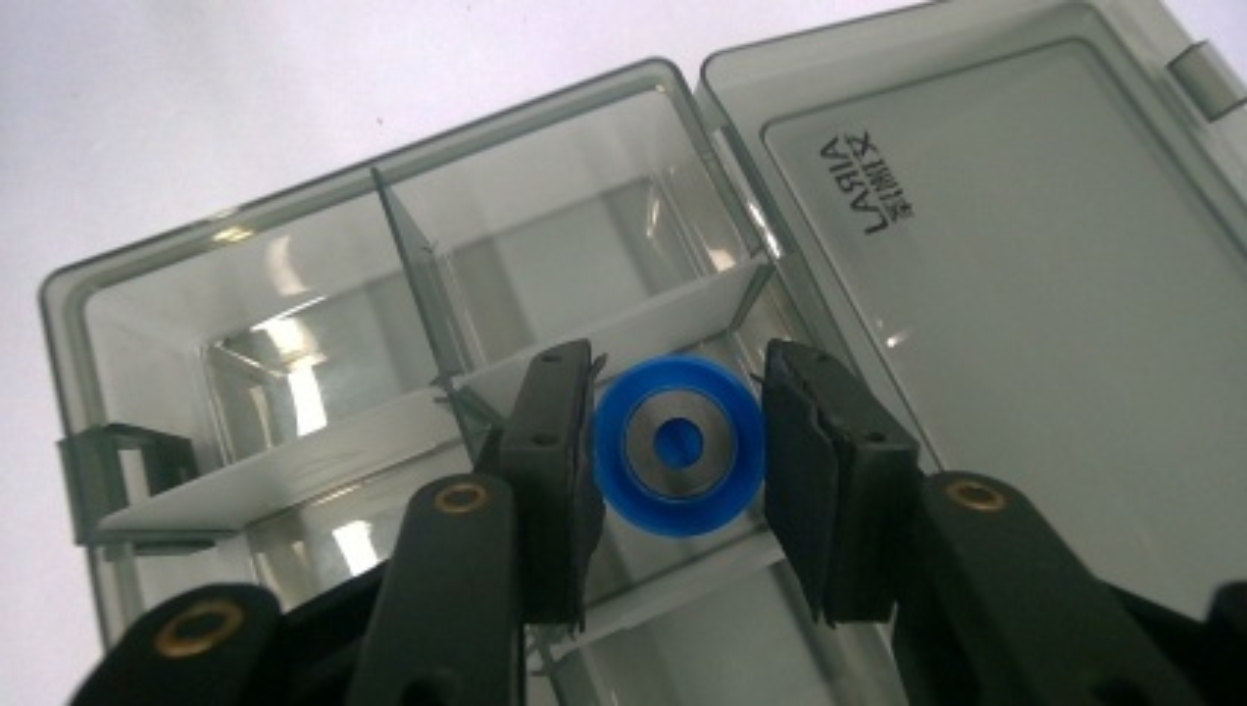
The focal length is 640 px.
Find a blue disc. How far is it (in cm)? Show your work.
Pixel: (677, 516)
Edges: (679, 357), (679, 533)
Size in the image = 533 - 357 = 176 px
True size ~ 2.6 cm
Distance = focal length * true size / size in the image = 640 * 2.6 / 176 = 9.5 cm
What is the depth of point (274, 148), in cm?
17.1
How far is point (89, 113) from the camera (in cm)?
17.4
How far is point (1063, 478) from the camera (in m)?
0.14
